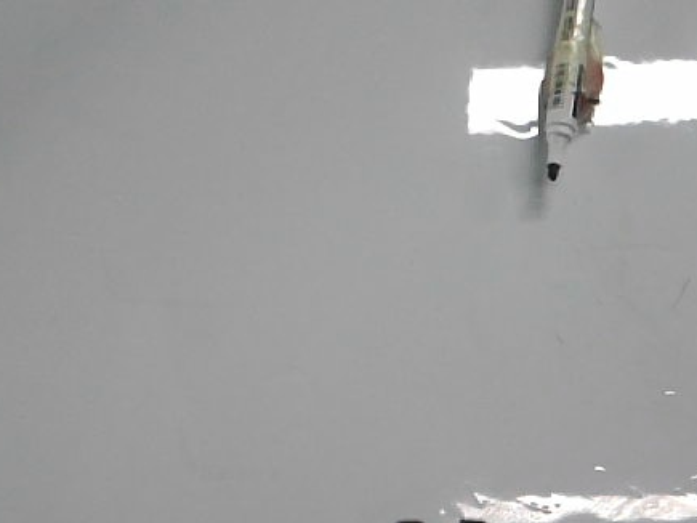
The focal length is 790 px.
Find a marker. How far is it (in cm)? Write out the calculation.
Position in the image: (572, 84)
Opposite edges: (542, 90), (600, 90)
Apparent size = 600 − 542 = 58 px
Real size ≈ 2.9 cm
Depth = focal length × real size / apparent size = 790 × 2.9 / 58 = 39.5 cm
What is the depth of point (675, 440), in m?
0.350
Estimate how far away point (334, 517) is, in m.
0.334
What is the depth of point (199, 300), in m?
0.359
